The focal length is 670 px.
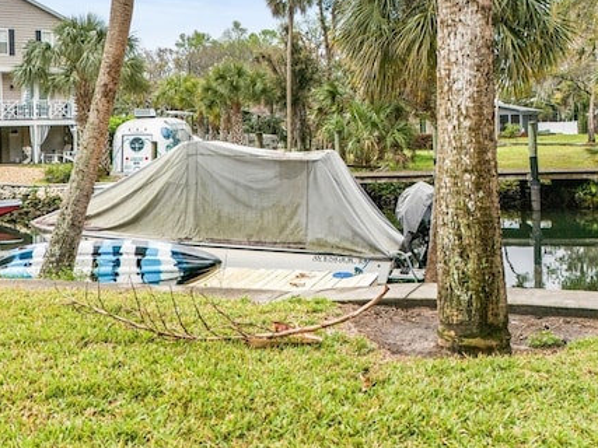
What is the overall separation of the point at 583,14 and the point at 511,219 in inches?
454

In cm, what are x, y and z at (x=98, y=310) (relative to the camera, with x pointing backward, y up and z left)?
(-504, -65, 151)

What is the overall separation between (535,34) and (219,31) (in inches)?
1979

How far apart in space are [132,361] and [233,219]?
778 centimetres

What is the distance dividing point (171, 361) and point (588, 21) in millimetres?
28329

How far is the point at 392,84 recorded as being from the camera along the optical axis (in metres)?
12.5

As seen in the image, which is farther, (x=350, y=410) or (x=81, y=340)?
(x=81, y=340)

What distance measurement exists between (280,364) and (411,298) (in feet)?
6.67

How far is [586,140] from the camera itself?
41486mm

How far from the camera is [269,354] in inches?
171

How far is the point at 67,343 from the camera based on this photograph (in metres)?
4.53

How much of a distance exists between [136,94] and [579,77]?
3510 cm

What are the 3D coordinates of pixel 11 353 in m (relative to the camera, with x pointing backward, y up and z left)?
(-4.31, -0.83, 1.85)

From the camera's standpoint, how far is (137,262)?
9860 millimetres

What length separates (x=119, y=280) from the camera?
32.5 feet

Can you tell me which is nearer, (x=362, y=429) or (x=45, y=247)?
(x=362, y=429)

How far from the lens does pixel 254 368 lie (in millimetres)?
4043

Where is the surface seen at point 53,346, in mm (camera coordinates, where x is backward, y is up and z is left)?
(-4459, -817, 1634)

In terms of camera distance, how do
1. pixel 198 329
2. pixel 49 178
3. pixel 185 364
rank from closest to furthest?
pixel 185 364 → pixel 198 329 → pixel 49 178

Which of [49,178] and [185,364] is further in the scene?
[49,178]

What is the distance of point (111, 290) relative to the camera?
6693 millimetres

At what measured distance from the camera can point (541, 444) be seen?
10.1ft

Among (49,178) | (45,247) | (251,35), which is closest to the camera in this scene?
(45,247)
